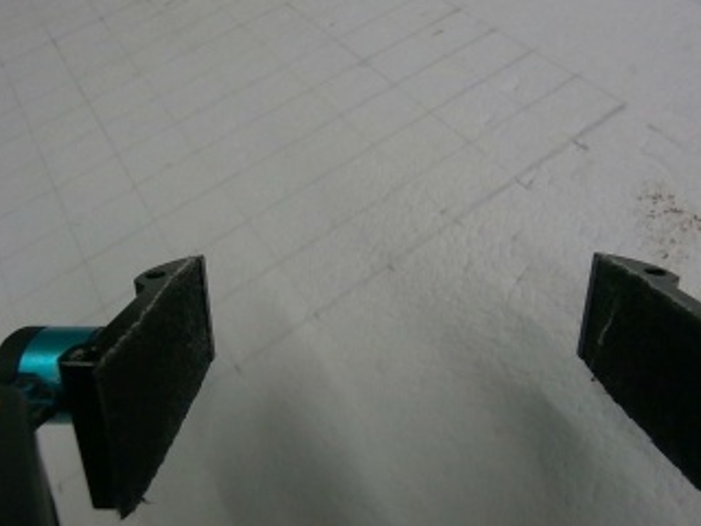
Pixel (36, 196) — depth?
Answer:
16.2 centimeters.
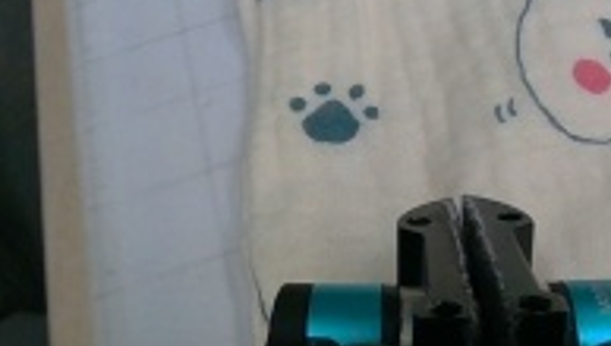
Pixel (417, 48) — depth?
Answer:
14.2 centimeters.
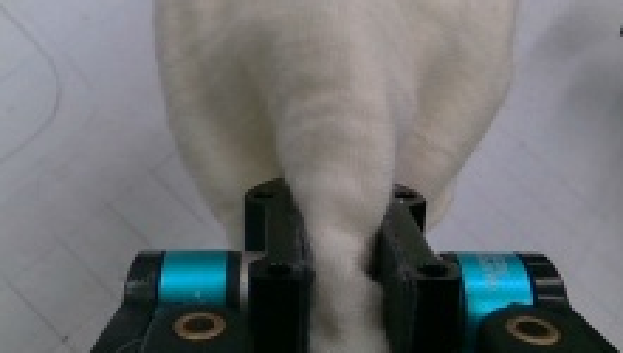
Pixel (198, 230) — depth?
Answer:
20.6 centimeters.
